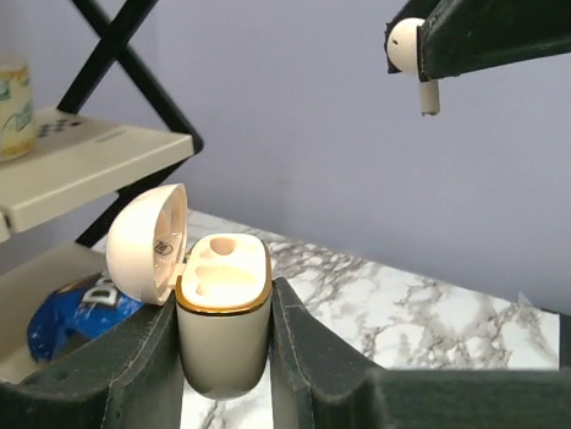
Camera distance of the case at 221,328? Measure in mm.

101 millimeters.

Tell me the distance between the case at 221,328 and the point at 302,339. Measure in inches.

0.7 inches.

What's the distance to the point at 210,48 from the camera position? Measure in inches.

31.7 inches.

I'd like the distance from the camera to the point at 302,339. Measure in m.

0.095 meters.

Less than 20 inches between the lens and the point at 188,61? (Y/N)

N.

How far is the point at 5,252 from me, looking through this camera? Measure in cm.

63.5 centimeters.

